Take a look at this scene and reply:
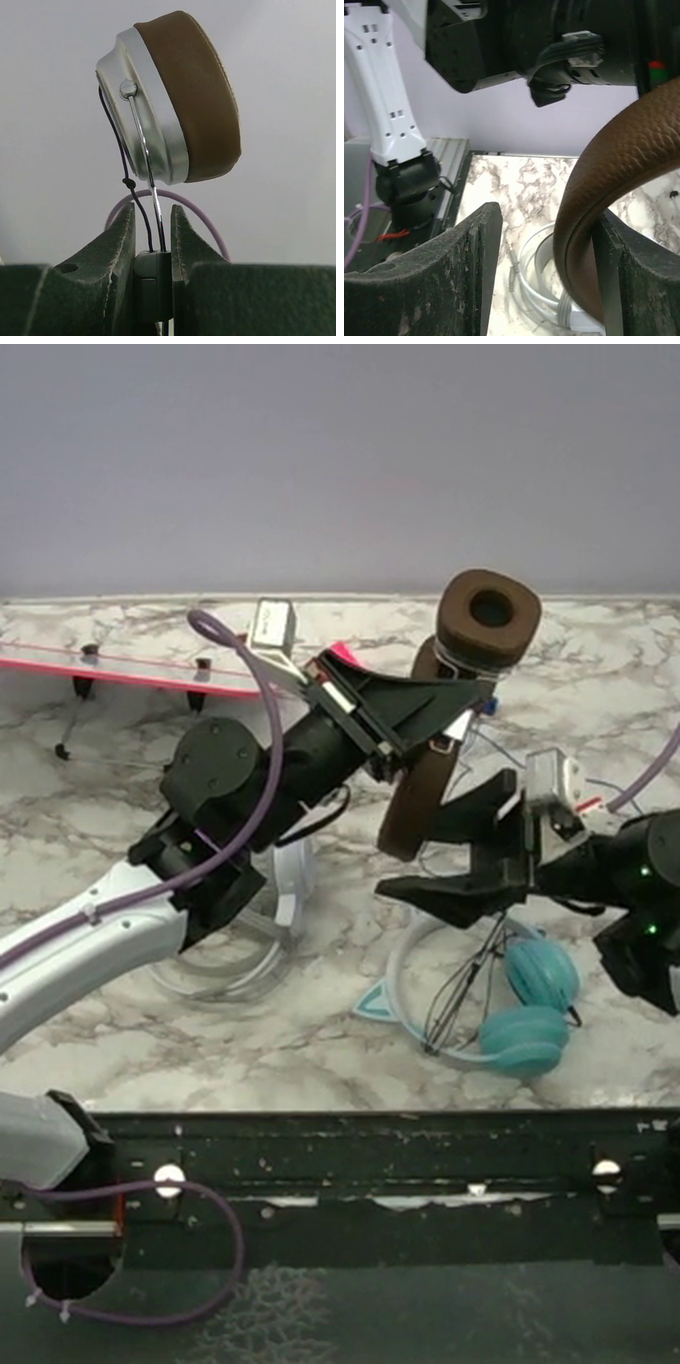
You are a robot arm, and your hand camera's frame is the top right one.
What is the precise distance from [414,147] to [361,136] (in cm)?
41.2

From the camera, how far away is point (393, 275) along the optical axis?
6.4 cm

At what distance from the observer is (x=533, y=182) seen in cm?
65.6

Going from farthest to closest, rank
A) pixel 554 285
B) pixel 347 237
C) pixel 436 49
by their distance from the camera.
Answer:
pixel 347 237 → pixel 554 285 → pixel 436 49

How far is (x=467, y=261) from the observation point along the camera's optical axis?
0.096m

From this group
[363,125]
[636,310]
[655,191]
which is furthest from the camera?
[363,125]

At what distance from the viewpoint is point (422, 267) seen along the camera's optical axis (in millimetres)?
75

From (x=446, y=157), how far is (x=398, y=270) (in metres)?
0.670

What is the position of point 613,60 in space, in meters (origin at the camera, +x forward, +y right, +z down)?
(0.134, 0.046, -0.049)

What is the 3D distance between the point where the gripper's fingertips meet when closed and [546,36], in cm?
9.1

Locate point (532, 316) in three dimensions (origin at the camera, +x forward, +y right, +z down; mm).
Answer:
(412, 29, 203)

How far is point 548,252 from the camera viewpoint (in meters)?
0.469

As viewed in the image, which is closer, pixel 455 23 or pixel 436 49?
pixel 455 23

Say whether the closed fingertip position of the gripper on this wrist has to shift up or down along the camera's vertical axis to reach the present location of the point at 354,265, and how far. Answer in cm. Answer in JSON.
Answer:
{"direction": "down", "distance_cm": 12.6}

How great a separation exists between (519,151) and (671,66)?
0.718 metres

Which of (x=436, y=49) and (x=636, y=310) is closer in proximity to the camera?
(x=636, y=310)

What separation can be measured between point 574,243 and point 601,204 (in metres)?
0.025

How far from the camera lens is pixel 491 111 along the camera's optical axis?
746mm

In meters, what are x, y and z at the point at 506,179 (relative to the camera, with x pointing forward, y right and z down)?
(0.669, -0.011, 0.025)

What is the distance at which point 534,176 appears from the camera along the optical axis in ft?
2.215

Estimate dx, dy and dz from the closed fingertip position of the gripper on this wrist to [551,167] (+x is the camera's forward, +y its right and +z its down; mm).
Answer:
(559, 77, -21)

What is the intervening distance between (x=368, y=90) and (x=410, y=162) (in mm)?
111

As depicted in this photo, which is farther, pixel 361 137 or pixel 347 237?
pixel 361 137

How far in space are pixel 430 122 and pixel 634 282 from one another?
757 mm

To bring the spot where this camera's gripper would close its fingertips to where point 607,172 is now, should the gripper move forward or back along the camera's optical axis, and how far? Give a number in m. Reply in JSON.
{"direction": "back", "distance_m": 0.067}

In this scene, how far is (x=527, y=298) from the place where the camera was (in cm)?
40.2

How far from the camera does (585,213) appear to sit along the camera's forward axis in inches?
3.75
